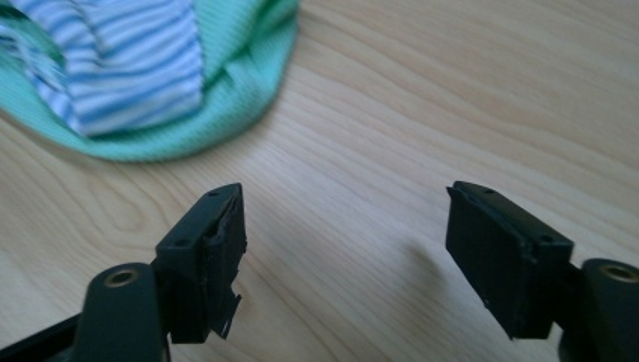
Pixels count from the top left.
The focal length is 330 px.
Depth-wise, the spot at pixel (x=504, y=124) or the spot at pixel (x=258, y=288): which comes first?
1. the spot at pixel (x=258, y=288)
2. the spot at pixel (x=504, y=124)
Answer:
1
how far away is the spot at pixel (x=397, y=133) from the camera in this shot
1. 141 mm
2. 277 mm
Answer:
1
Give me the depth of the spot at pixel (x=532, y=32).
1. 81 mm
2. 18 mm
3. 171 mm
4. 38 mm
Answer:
3
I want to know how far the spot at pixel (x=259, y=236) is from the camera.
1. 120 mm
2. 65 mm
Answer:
1
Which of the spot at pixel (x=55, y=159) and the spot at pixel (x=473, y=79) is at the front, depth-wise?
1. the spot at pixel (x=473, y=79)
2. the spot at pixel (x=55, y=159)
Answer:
2
